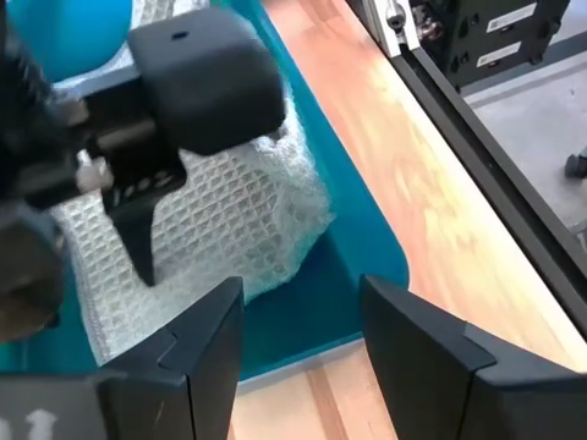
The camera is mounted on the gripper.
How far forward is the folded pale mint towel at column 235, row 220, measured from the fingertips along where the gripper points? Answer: 83 millimeters
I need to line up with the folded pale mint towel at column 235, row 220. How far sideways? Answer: left 24 millimeters
